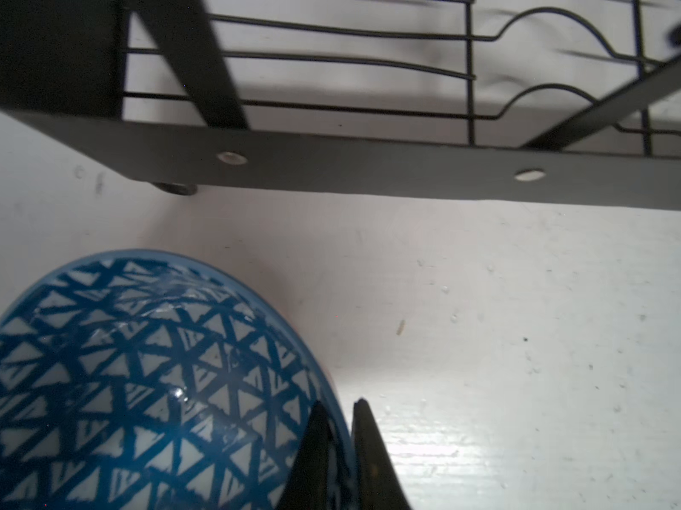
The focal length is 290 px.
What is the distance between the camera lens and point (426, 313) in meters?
0.145

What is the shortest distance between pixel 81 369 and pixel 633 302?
10.15 inches

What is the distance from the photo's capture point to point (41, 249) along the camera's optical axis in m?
0.127

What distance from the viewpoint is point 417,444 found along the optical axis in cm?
14.2

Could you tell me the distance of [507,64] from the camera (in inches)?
5.62

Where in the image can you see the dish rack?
(375, 172)

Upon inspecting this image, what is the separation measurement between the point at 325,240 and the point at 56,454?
0.400ft

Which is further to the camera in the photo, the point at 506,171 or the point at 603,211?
the point at 603,211

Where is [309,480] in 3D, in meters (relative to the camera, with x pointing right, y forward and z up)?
(-0.007, 0.064, -0.046)

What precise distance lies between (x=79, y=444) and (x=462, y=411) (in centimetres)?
16.0

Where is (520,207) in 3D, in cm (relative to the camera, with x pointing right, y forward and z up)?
(9.5, 15.1, 2.4)

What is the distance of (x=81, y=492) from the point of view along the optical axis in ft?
0.333

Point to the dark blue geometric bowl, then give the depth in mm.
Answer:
(131, 375), 109 mm

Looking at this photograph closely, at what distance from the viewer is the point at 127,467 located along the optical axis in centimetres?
10.7

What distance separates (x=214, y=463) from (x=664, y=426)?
0.228 m

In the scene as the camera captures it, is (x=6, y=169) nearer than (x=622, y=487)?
Yes

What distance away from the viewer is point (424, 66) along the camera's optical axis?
14.0 centimetres

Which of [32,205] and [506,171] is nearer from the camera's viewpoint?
[506,171]

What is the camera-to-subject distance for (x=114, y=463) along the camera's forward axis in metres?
0.106
